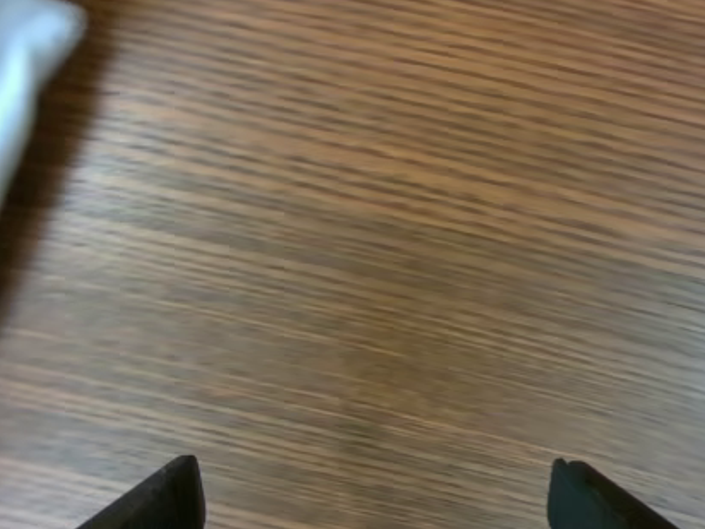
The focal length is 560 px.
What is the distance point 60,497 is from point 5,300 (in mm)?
51

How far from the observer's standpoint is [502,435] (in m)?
0.135

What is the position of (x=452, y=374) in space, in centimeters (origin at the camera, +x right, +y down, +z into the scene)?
(2.5, 2.7, 13.5)

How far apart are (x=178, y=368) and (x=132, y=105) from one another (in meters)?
0.065

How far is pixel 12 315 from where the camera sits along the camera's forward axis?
0.142m

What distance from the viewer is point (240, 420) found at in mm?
139

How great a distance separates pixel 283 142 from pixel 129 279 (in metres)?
0.050

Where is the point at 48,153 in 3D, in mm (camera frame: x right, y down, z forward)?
(-73, -27, 139)

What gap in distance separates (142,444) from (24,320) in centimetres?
4.2

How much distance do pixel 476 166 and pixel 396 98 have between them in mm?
25

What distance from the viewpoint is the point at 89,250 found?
0.458 feet

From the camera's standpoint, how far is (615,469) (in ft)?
0.437

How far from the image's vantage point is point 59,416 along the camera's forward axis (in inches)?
5.59

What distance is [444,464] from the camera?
13.6 cm

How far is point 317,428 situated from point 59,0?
0.120 meters

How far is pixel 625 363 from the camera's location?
132 millimetres

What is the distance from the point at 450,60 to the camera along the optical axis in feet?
0.433

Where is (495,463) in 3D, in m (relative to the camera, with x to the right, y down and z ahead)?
(0.036, 0.050, 0.135)
